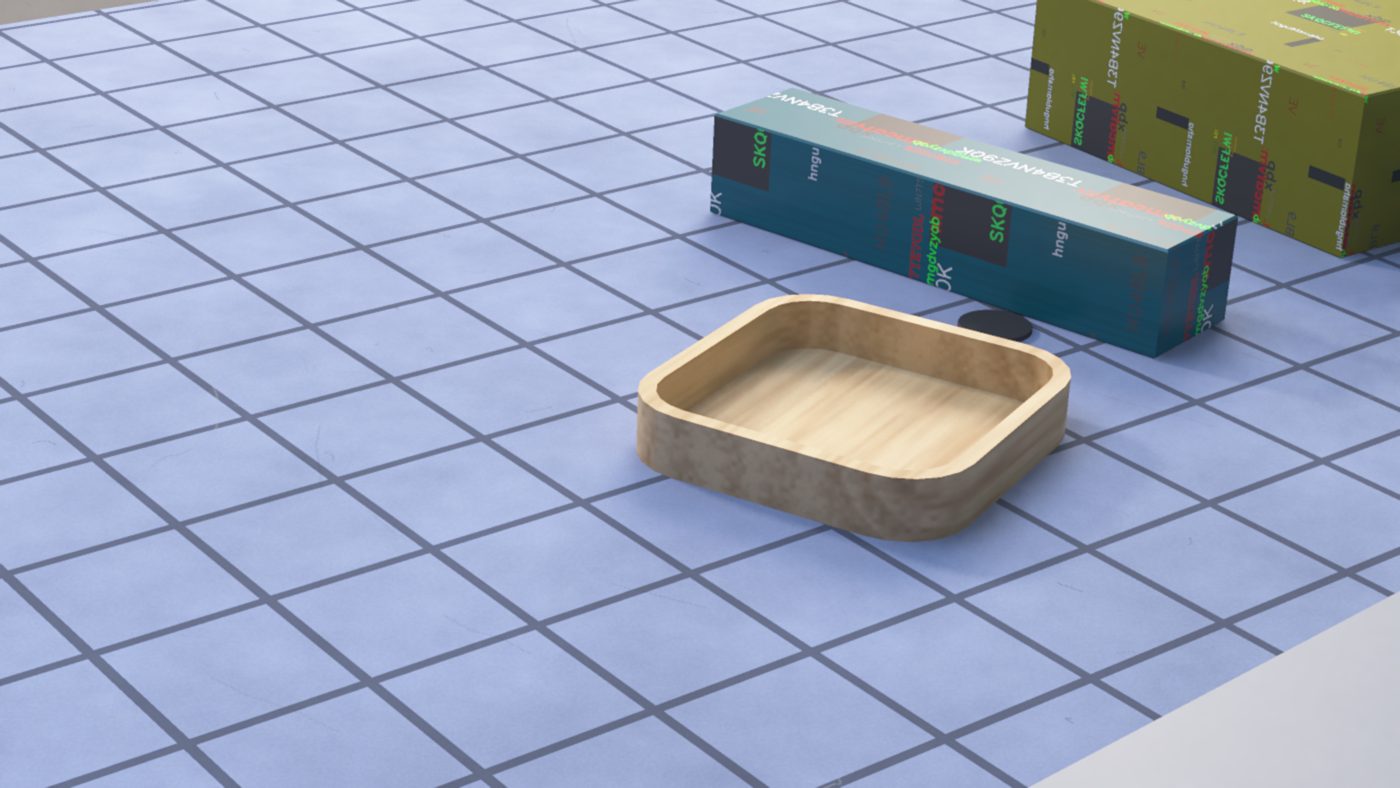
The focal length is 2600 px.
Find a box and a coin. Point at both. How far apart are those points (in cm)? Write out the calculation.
Box: at (976, 219), depth ≈ 86.3 cm
Coin: at (997, 324), depth ≈ 85.1 cm
Gap in the image plane ≈ 3.6 cm
Depth gap = 86.3 − 85.1 = 1.2 cm
Distance = √(gap in the image plane² + depth gap²) = √(3.6² + 1.2²) = 3.8 cm
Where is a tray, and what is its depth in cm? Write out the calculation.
Location: (856, 411)
Edges: (658, 367), (1038, 463)
Span in pixels = √((1038 − 658)² + (463 − 367)²) = 392 px
Actual span ≈ 11.4 cm
Distance = focal length × actual span / span in pixels = 2600 × 11.4 / 392 = 75.6 cm
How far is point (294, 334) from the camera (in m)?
0.826
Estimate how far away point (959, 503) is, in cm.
71.5
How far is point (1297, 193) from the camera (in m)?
0.932
